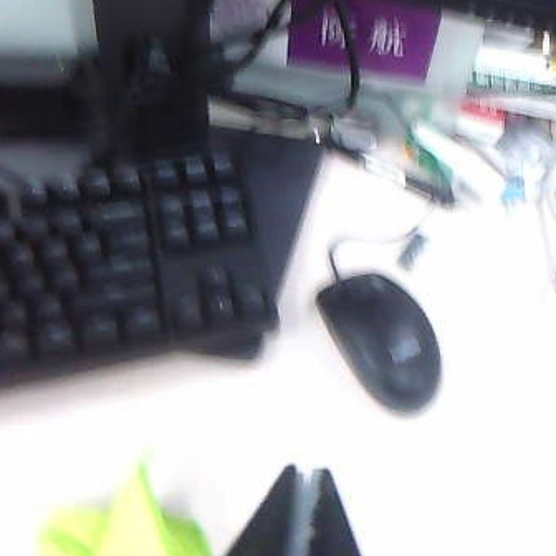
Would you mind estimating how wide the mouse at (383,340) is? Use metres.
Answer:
It's about 0.059 m across.
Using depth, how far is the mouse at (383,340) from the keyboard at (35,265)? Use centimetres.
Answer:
Close to 22.1 cm.
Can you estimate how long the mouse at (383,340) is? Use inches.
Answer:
I'd guess 4.0 in.
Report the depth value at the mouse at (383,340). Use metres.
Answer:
Approximately 0.482 m.
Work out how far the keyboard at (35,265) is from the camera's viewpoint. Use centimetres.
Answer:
About 46.6 cm from the camera.
